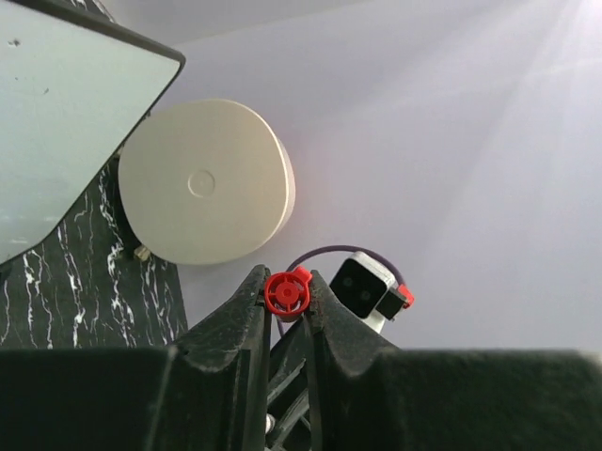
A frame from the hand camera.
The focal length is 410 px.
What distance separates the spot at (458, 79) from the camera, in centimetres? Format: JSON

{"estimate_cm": 79.3}

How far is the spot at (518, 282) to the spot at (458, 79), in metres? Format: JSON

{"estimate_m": 0.402}

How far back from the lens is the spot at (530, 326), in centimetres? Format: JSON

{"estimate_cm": 74.3}

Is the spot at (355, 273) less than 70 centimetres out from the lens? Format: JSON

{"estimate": true}

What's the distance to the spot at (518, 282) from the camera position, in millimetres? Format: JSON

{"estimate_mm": 750}

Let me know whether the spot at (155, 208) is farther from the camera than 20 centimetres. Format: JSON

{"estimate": true}

